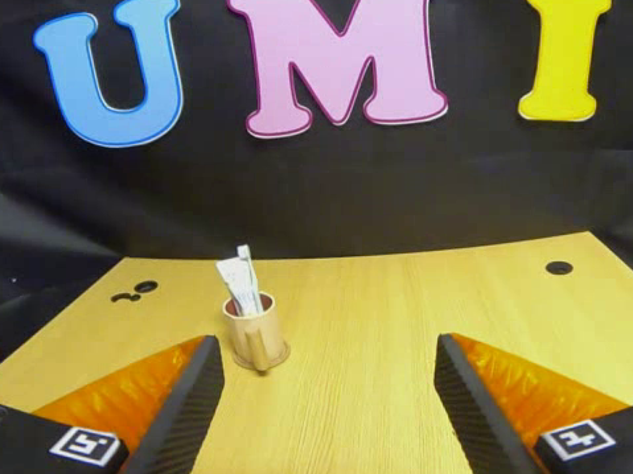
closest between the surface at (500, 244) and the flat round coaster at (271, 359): the flat round coaster at (271, 359)
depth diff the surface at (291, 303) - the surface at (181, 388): 0.658 meters
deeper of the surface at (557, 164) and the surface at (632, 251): the surface at (632, 251)
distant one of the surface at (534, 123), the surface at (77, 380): the surface at (534, 123)
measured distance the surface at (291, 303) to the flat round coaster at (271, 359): 0.184 meters
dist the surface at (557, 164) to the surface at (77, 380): 0.972 meters
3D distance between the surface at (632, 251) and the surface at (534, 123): 0.502 meters
